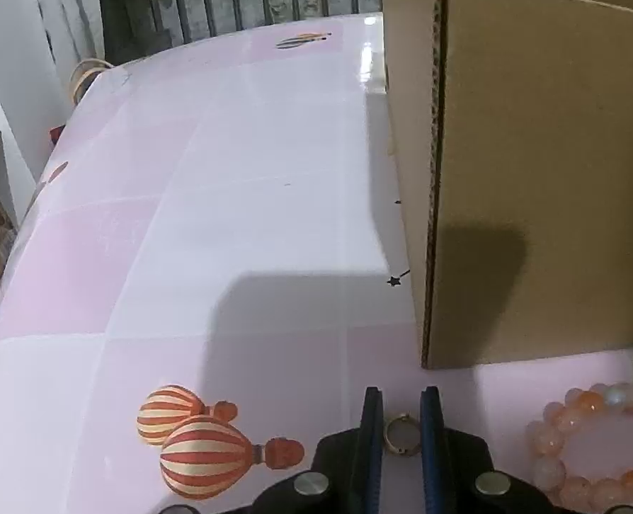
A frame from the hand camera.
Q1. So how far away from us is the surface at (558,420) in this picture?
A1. 111 millimetres

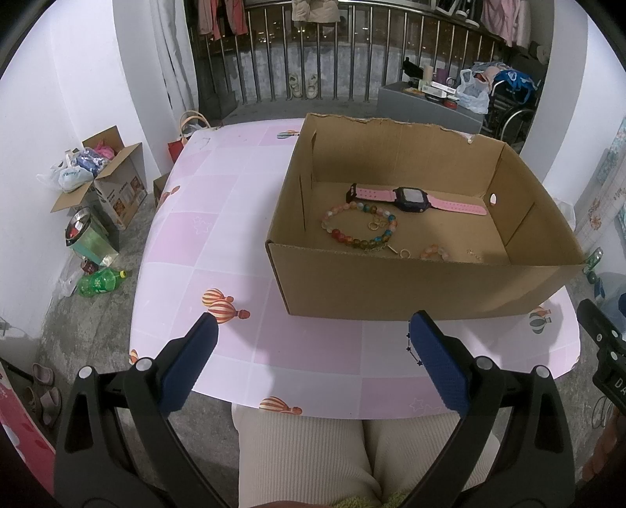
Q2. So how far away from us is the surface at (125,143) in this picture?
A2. 856 millimetres

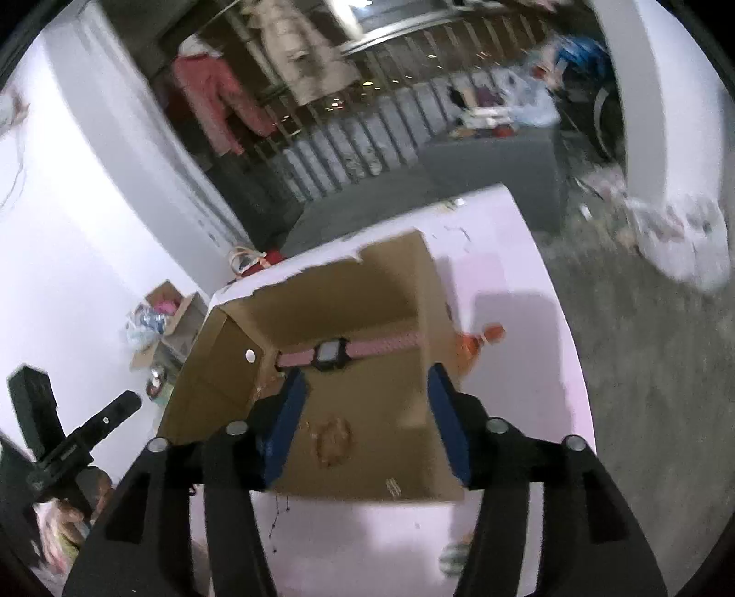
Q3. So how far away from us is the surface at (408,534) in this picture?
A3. 172 millimetres

